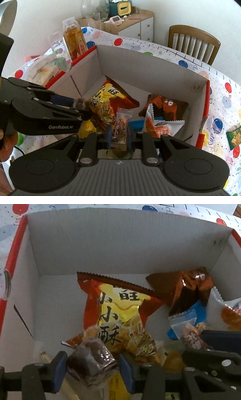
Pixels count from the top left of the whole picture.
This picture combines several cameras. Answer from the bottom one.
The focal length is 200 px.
<question>Would you say the box @ x=125, y=242 lies more than 110 millimetres from where the camera is? Yes or no?</question>
<answer>yes</answer>
<question>Can you see whether the brown foil packet @ x=185, y=286 or the dark wrapped cake @ x=90, y=363 is farther from the camera? Use a full sentence.</question>
<answer>Looking at the brown foil packet @ x=185, y=286 and the dark wrapped cake @ x=90, y=363, the one further back is the brown foil packet.</answer>
<question>Is the point at x=38, y=219 set back farther from the camera than the point at x=0, y=301? Yes or no?</question>
<answer>yes</answer>
<question>Give me the range from the camera to the white sachet @ x=227, y=307. Use a full sentence.</question>
<answer>The white sachet @ x=227, y=307 lies at roughly 167 millimetres from the camera.</answer>
<question>Is the point at x=99, y=240 more in the foreground than the point at x=96, y=309? Yes or no?</question>
<answer>no</answer>
<question>Depth estimate for the point at x=22, y=313, please. Use a full sentence.</question>
<answer>Along the camera's viewing axis, the point at x=22, y=313 is 175 millimetres out.</answer>
